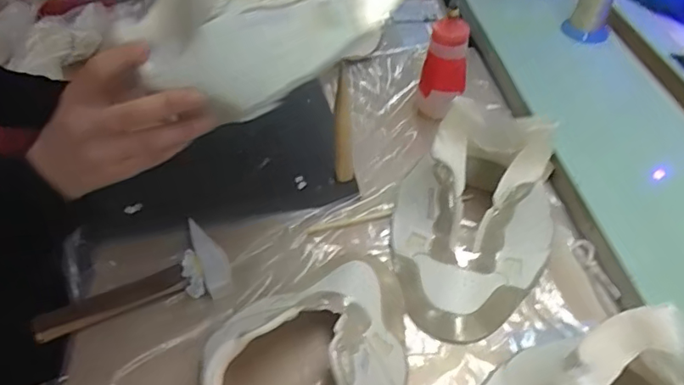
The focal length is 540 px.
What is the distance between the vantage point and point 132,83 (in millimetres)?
382

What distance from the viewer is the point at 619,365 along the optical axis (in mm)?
420

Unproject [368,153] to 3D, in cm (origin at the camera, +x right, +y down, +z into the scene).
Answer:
(3.4, -5.1, 69.2)

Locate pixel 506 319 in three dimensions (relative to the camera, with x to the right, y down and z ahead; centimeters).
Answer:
(16.0, 12.3, 52.3)

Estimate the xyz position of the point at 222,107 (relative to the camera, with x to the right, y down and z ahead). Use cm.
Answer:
(-8.4, -6.0, 37.8)

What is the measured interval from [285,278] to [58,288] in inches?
8.36

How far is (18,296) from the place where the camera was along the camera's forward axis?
498 mm

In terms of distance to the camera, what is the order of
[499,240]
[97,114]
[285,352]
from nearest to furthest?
[97,114], [285,352], [499,240]

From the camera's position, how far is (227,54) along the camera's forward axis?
0.376 meters

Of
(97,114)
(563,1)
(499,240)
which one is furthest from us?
(563,1)

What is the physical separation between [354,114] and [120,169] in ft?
1.285

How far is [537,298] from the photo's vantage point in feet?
1.773

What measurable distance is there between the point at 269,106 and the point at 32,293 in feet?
1.004

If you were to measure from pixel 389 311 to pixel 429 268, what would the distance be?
62mm

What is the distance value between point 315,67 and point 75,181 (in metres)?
0.208

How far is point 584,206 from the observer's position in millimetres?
602

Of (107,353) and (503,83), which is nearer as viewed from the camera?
(107,353)

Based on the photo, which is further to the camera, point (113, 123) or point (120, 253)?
point (120, 253)

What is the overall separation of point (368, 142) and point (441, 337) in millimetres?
293

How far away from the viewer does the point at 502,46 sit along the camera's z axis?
3.262ft

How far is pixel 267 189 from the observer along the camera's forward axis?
0.607 metres

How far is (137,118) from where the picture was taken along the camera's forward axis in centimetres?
37.0

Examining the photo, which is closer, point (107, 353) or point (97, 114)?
point (97, 114)
